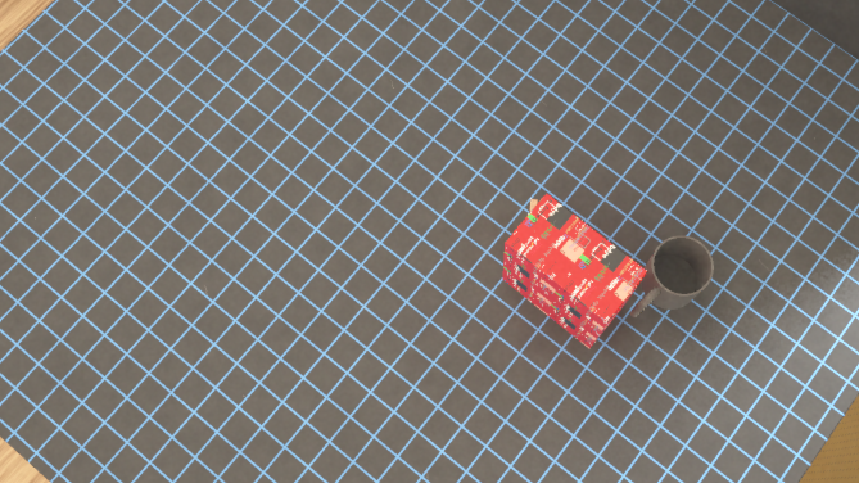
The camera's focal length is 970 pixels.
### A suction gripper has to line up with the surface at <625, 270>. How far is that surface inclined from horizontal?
~0 degrees

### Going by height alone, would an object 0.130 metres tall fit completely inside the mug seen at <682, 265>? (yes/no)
no

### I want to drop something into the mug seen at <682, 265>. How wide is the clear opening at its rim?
~0.070 metres

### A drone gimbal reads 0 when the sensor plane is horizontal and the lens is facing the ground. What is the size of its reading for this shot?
~15 degrees

